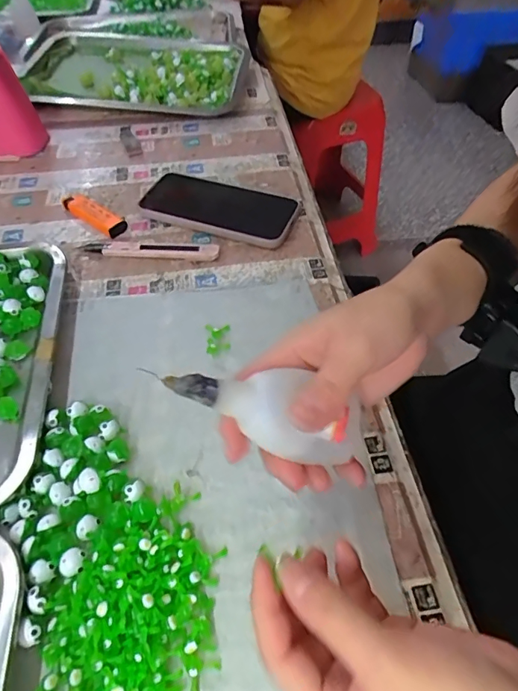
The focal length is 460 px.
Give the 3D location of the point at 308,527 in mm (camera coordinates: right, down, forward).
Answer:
(31, 113, 286)

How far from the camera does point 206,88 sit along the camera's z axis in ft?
2.111

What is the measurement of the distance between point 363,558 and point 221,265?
0.284 metres

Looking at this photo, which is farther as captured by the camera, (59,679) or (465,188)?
(465,188)

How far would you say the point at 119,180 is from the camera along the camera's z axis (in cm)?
54.6

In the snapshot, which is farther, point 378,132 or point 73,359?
point 378,132

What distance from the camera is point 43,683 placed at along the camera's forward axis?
233 millimetres

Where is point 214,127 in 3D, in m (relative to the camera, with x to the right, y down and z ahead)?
(-0.059, -0.288, 0.609)

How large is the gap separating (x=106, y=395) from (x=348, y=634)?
241 mm

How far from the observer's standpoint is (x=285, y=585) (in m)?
0.194

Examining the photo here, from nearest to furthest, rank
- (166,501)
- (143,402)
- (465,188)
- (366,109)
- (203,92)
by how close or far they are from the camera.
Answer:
(166,501)
(143,402)
(203,92)
(366,109)
(465,188)

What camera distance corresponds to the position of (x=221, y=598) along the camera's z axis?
0.262 metres

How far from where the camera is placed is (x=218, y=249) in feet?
1.461

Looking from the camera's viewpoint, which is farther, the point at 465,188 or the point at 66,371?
the point at 465,188

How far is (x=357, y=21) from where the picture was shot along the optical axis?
1.062m

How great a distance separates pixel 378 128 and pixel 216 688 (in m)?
1.453

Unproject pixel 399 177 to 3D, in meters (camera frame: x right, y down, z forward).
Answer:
(0.625, -0.744, 2.047)

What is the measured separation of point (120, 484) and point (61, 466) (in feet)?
0.143

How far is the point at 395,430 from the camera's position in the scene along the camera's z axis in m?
0.336

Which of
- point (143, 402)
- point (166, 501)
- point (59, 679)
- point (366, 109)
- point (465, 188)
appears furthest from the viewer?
point (465, 188)

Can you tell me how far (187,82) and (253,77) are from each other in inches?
4.67

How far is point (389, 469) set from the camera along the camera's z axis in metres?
0.310

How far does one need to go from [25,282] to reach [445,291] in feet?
1.176
